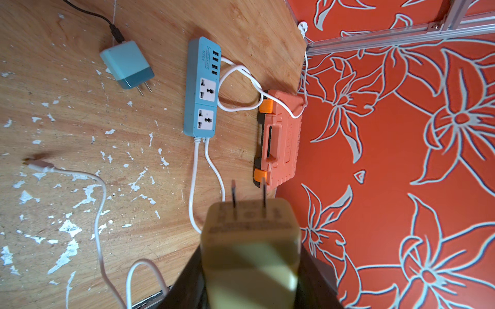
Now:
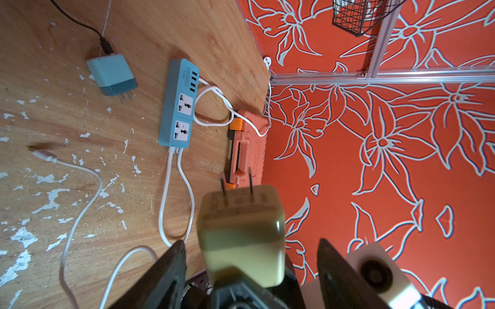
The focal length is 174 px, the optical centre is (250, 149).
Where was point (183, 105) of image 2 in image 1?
[205, 91]
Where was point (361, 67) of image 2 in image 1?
[435, 15]
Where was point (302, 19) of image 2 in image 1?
out of view
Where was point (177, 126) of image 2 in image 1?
[200, 114]
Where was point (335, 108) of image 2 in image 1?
[391, 76]
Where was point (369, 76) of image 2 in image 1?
[447, 28]
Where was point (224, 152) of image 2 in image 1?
[254, 137]
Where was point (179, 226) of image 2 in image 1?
hidden
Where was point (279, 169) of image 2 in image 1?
[316, 153]
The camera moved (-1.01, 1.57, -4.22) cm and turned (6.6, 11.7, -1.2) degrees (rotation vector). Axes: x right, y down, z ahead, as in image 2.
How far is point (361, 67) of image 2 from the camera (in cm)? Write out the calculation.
In image 1: (435, 15)
Lens distortion: small, but non-square pixels can throw off triangulation
Estimated depth ~ 67.7 cm
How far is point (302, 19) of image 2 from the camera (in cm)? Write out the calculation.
In image 1: out of view, so can't triangulate
Estimated depth ~ 54.6 cm
